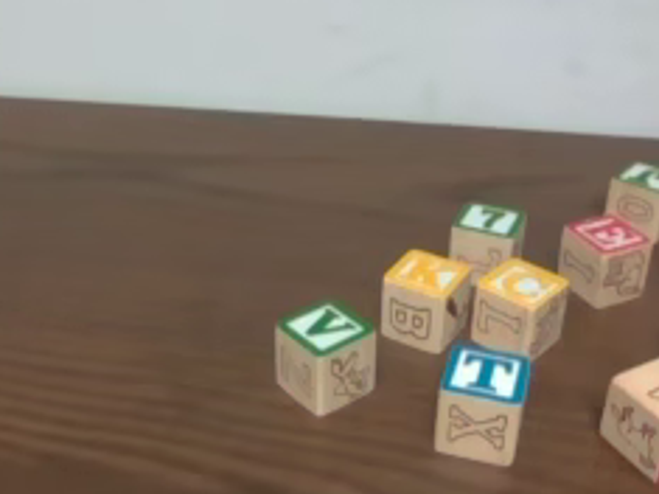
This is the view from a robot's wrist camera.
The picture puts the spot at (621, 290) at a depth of 43 cm.
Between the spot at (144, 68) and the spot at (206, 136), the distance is 8 cm.
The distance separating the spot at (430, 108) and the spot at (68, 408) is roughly 35 cm.
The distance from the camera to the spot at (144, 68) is 64 cm.
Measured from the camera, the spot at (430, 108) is 62 cm away.
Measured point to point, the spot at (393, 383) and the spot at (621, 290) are 12 cm apart.
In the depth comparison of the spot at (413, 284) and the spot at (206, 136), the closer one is the spot at (413, 284).
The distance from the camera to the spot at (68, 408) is 36 cm.
